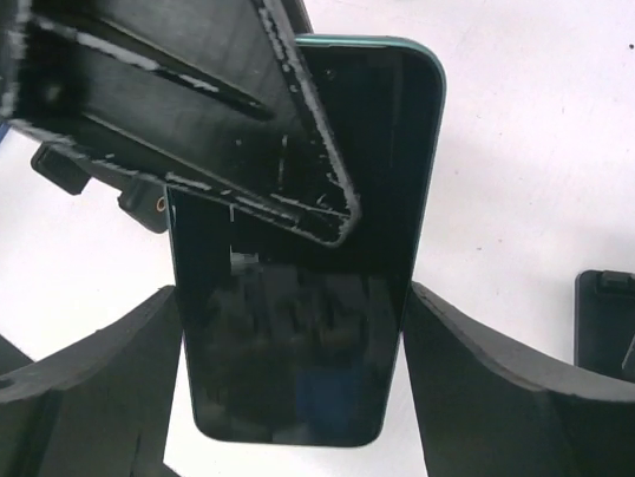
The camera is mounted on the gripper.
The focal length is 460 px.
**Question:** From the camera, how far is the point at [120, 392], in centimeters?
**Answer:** Looks like 9.2 centimeters.

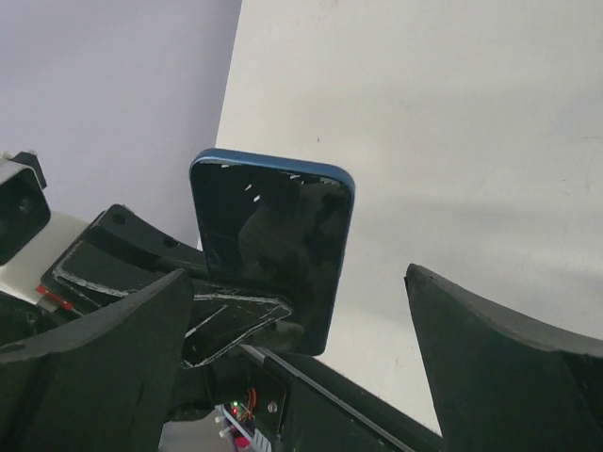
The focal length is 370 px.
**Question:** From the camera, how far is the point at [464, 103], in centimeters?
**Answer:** Looks like 34.4 centimeters.

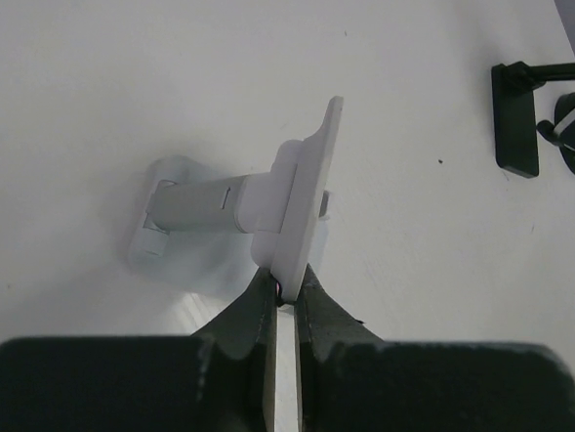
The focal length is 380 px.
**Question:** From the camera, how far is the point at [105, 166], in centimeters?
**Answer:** Looks like 19.0 centimeters.

